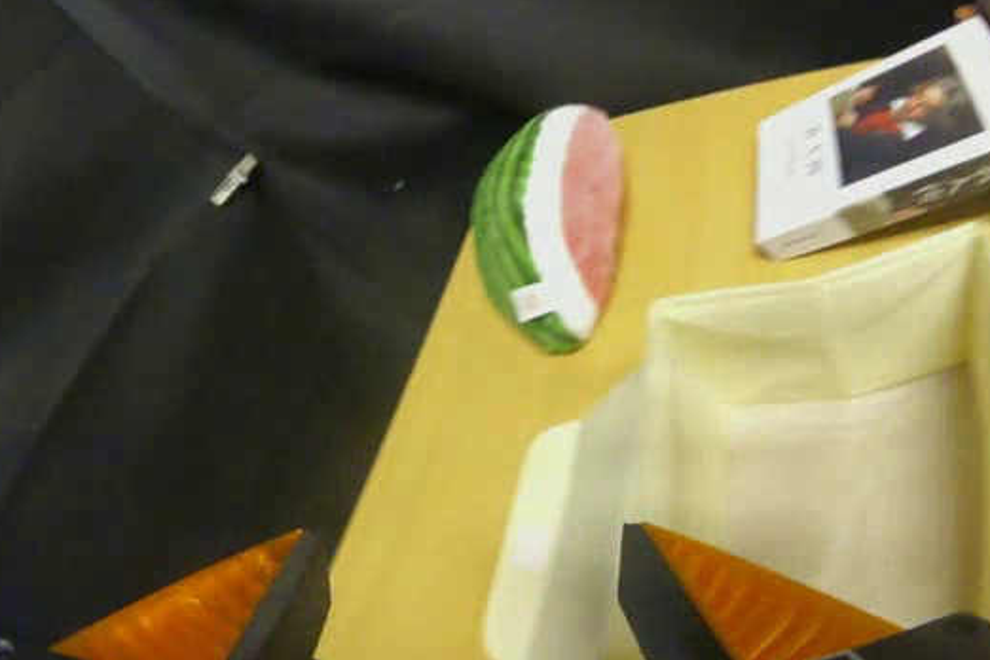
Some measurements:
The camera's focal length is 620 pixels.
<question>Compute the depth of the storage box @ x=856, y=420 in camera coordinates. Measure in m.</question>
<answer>0.37 m</answer>
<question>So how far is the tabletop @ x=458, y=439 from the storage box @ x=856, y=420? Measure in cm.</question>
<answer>40 cm</answer>
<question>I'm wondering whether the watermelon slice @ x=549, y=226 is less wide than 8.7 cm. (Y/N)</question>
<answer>N</answer>
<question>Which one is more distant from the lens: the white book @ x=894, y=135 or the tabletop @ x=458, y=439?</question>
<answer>The tabletop</answer>
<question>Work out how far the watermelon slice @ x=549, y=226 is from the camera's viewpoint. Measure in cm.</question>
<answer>57 cm</answer>
